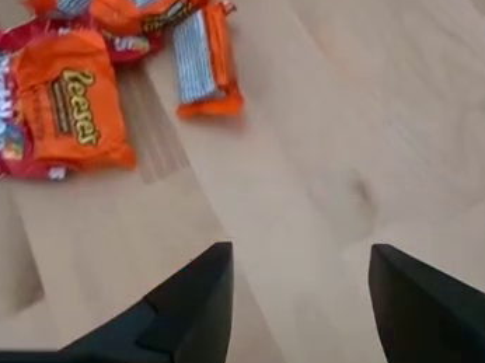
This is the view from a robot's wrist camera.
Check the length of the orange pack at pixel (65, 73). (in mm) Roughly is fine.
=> roughly 71 mm
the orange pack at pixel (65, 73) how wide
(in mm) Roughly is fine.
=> roughly 48 mm
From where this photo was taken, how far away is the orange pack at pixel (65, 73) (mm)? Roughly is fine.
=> roughly 237 mm
